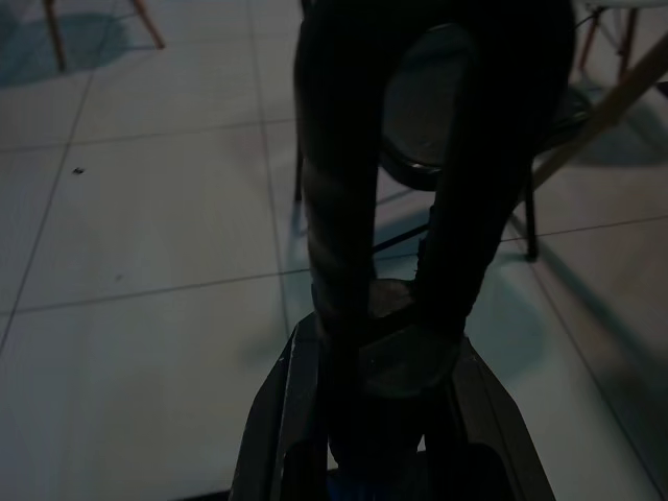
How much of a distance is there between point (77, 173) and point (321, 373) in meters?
1.26

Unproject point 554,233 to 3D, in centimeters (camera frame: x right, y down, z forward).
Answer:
(51.0, -2.9, 98.0)

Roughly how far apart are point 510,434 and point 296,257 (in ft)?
2.91

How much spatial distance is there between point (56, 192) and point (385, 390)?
1241 millimetres

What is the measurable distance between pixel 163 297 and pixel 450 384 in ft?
2.95

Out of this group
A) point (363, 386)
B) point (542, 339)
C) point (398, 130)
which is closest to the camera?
point (363, 386)

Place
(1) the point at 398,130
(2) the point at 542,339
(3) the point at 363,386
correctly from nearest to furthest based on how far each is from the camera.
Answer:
(3) the point at 363,386 < (1) the point at 398,130 < (2) the point at 542,339

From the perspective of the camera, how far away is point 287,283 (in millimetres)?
907

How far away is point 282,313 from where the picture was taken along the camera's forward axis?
0.86 metres

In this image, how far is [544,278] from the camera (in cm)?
90.9

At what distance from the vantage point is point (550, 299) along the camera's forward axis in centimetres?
88.0

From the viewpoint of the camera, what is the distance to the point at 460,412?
0.07 meters

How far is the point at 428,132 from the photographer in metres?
0.61

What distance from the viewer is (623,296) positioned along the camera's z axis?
0.88m

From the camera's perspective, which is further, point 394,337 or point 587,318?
point 587,318

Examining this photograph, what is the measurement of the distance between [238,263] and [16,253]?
20.02 inches

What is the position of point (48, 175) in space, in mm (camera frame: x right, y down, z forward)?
(-748, -184, 1111)

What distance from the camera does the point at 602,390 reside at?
78.5cm

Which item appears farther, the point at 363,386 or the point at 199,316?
the point at 199,316

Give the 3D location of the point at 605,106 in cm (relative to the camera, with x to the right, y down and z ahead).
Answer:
(47.9, -24.5, 74.6)

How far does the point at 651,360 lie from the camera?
81.2 cm

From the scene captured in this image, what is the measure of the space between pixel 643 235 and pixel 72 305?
1264 millimetres

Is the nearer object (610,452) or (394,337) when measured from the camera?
(394,337)
